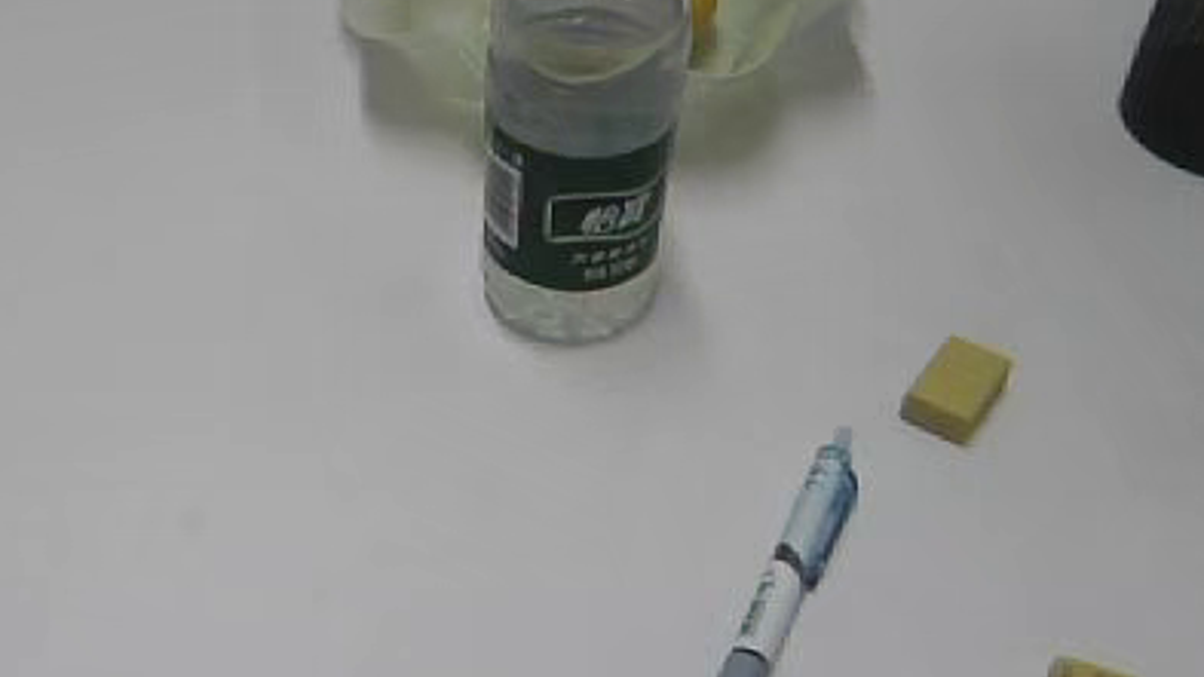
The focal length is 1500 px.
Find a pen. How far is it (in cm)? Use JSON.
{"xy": [828, 494], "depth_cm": 44.5}
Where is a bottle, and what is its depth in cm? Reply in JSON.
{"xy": [589, 10], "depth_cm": 41.9}
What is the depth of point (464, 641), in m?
0.423
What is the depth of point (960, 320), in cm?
50.4
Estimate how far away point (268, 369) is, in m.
0.497
